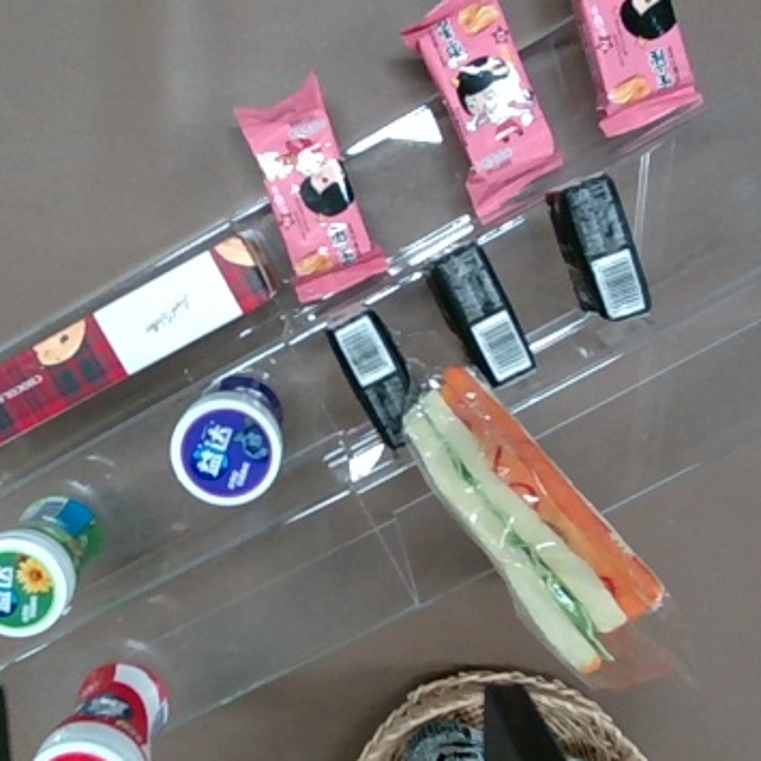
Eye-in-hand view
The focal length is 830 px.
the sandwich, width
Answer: 4.9 centimeters
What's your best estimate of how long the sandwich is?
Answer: 14.2 centimeters
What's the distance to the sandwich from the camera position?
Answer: 36.3 centimeters
